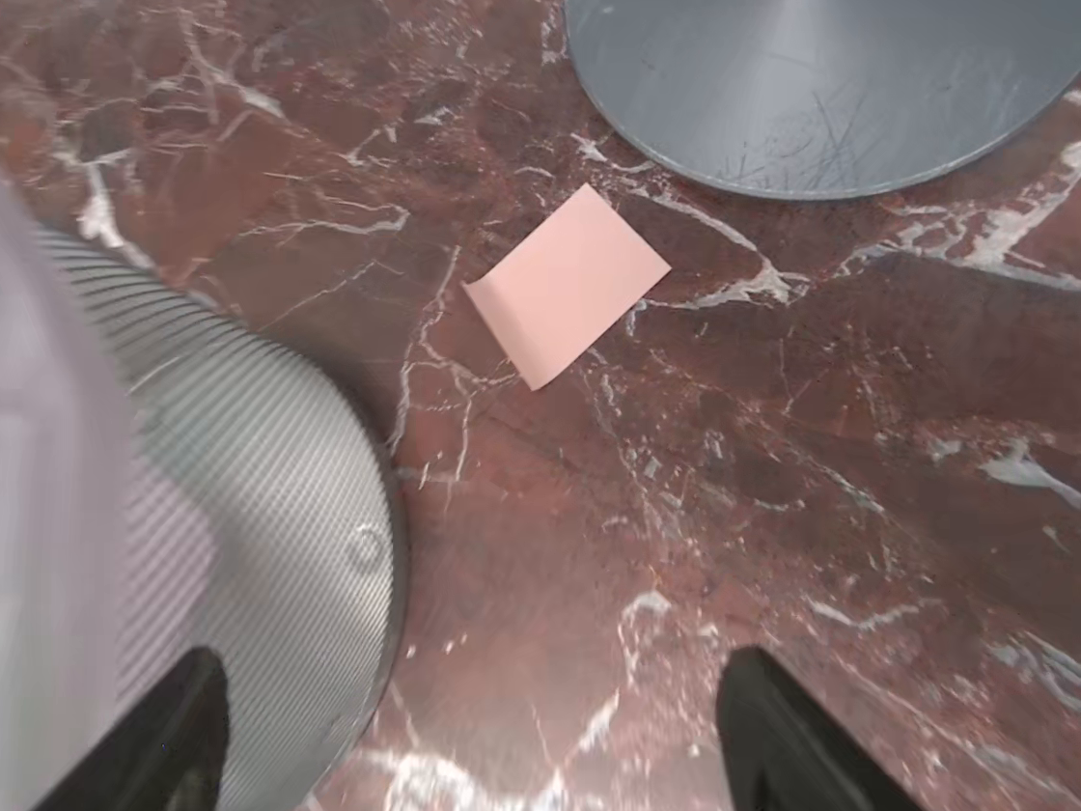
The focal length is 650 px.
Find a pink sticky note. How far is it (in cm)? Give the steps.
Pixel: (585, 267)
Opposite edges: (498, 340), (630, 229)
Apparent span = √((630 − 498)² + (340 − 229)²) = 172 px
Actual span ≈ 6.9 cm
Distance from the camera = focal length × actual span / apparent span = 650 × 6.9 / 172 = 26.1 cm
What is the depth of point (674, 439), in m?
0.239
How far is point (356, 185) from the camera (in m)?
0.315
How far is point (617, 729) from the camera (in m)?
0.220
